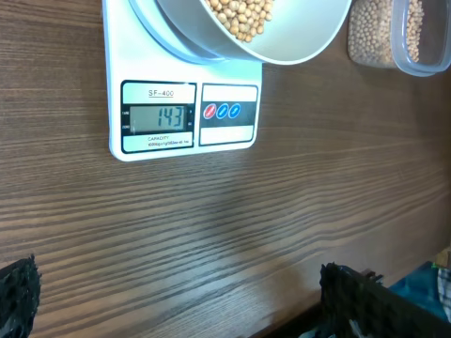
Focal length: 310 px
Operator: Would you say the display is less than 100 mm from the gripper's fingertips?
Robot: No
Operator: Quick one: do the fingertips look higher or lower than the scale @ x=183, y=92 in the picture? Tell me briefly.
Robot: In the picture, the fingertips appear lower than the scale @ x=183, y=92.
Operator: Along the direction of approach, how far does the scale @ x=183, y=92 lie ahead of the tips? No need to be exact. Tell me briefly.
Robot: Something like 183 mm.
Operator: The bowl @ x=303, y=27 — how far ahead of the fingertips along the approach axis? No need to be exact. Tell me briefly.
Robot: Approximately 190 mm.
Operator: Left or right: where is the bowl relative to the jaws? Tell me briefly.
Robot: Hmm, right.
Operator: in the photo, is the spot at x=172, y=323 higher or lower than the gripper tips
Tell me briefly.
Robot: In the photo, the spot at x=172, y=323 appears lower than the gripper tips.
